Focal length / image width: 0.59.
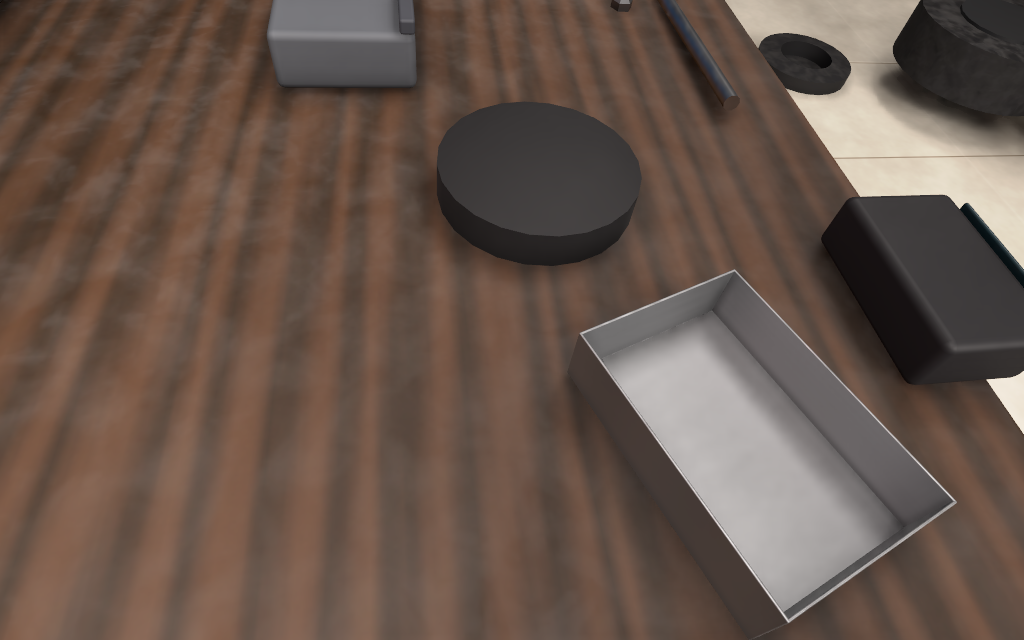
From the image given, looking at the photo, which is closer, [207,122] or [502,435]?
[502,435]

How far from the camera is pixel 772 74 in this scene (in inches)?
28.62

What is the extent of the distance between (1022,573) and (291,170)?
0.622 metres

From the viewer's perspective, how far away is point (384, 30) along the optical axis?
592 millimetres

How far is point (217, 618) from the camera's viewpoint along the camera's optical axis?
331 millimetres

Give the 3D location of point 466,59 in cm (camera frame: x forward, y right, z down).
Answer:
(68.5, -5.1, -29.2)

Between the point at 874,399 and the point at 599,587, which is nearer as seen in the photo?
the point at 599,587

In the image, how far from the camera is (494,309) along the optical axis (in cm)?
47.6

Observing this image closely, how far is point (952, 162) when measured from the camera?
2.148 meters

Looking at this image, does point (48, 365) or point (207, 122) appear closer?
point (48, 365)

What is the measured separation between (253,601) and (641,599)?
22.0cm

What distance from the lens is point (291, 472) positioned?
1.258ft

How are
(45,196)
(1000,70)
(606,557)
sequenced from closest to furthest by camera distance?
(606,557) < (45,196) < (1000,70)

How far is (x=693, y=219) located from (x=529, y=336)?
209 mm

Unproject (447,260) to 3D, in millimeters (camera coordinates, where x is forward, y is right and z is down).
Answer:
(502, -53, -49)

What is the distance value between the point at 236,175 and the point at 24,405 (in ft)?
0.800

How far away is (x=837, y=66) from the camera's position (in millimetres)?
2363

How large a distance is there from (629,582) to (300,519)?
20.0cm

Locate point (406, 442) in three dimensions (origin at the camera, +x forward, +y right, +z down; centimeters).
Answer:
(40.3, -7.0, 8.1)

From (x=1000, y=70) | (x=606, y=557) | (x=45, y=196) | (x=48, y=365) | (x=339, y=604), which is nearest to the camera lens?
(x=339, y=604)

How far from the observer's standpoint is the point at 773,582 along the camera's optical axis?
36.9cm

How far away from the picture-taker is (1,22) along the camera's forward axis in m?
0.644

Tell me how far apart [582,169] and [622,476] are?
0.253 m
